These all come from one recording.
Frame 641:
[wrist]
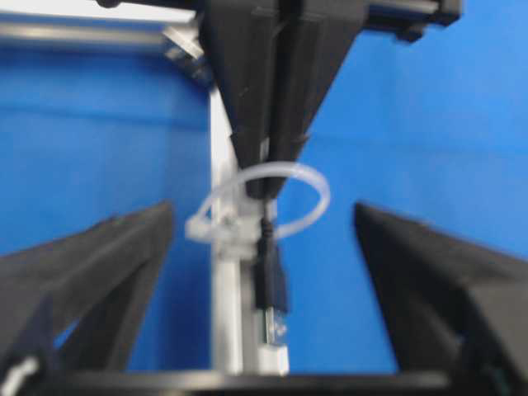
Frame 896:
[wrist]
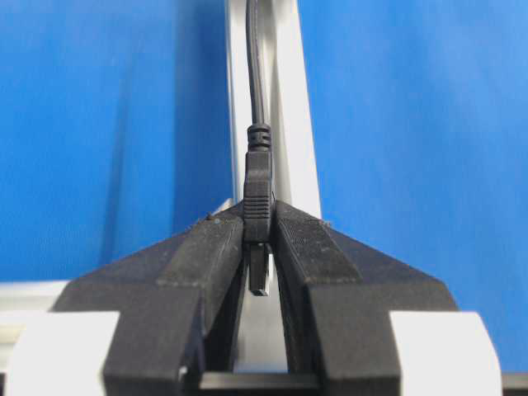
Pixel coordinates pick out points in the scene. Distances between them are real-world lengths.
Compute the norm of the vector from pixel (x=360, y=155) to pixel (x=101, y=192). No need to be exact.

Approx. 108 millimeters

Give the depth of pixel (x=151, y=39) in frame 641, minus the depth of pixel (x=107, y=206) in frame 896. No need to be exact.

126 millimeters

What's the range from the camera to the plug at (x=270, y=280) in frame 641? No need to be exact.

Approx. 172 millimeters

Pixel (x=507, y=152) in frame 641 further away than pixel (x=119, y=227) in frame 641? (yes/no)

Yes

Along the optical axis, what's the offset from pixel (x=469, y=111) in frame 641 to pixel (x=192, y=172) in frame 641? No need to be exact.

Approx. -62 millimeters

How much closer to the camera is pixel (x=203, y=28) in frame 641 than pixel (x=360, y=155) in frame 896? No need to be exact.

51 millimeters

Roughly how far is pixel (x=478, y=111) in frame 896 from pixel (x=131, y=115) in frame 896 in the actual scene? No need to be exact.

Approx. 156 millimeters

